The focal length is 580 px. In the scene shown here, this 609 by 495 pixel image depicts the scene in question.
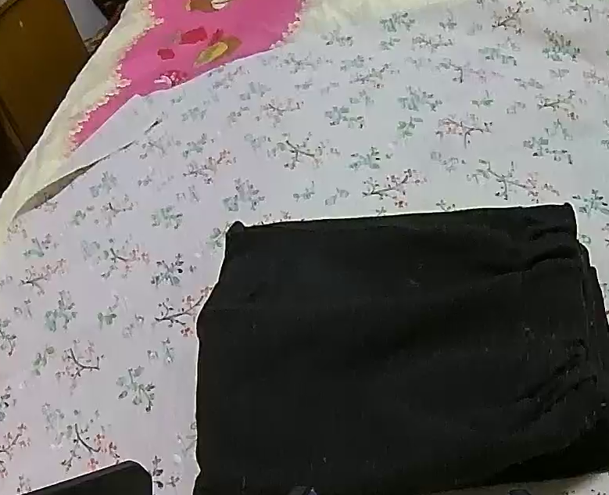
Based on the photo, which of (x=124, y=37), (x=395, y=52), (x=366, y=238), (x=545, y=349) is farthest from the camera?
(x=124, y=37)

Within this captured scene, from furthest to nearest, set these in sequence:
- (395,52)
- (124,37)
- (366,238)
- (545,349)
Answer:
(124,37)
(395,52)
(366,238)
(545,349)

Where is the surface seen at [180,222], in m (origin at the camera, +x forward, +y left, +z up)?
(0.540, 0.117, 0.026)

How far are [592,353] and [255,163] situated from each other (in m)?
0.386

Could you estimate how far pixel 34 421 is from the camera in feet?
1.380

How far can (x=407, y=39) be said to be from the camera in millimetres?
656

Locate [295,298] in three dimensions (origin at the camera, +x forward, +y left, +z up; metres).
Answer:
(0.369, 0.006, -0.032)

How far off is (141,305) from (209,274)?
0.208ft

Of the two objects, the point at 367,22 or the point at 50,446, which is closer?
the point at 50,446

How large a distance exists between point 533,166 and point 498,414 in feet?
0.853

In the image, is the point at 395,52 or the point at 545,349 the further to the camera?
the point at 395,52

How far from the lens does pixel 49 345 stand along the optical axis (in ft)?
1.575

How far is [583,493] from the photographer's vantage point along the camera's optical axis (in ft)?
0.854

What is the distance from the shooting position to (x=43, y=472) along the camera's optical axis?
0.380 m

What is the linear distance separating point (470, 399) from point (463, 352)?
0.028 metres

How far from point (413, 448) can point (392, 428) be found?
0.66 inches

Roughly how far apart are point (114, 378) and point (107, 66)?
63.5 centimetres

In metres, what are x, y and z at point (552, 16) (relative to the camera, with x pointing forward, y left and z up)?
(0.601, -0.275, 0.288)

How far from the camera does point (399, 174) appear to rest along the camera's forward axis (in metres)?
0.495

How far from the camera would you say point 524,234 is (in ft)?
1.095

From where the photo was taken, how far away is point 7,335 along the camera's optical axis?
0.506m

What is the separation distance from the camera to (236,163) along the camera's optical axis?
23.00 inches
